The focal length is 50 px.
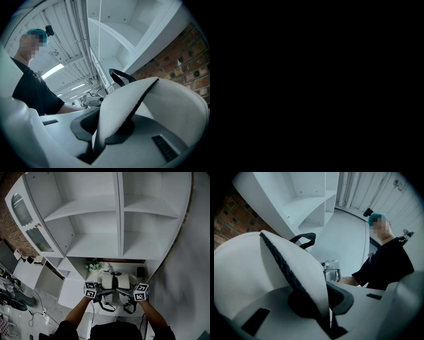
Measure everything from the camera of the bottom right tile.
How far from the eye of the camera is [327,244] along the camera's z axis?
32.05 inches

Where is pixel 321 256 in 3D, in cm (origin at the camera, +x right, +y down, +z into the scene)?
(3.3, 0.8, 77.2)

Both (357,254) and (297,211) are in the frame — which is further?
(357,254)

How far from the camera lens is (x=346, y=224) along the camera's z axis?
3.016 feet

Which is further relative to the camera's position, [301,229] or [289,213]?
[301,229]

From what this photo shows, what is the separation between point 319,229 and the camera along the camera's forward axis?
481 millimetres

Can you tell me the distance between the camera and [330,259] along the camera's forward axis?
2.463 ft

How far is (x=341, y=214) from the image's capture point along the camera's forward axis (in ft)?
3.333

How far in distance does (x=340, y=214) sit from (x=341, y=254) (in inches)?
44.14

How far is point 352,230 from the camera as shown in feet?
2.867

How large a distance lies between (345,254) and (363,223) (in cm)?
113.0

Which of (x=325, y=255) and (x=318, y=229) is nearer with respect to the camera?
(x=318, y=229)

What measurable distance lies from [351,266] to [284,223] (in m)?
0.890

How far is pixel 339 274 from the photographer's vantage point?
20.5cm

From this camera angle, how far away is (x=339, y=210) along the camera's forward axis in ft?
3.550

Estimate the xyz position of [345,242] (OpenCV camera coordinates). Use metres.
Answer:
(0.456, -0.244, 0.811)

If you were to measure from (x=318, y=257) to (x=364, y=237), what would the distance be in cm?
104.0

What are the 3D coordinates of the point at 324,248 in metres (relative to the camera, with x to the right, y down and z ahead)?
(0.094, -0.121, 0.800)

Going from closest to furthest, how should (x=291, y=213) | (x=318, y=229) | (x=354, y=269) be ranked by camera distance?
(x=291, y=213) → (x=318, y=229) → (x=354, y=269)

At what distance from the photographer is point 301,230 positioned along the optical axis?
1.608ft

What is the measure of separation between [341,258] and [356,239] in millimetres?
536

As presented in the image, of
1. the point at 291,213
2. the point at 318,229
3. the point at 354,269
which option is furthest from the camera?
the point at 354,269

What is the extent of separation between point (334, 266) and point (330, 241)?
69.4 cm
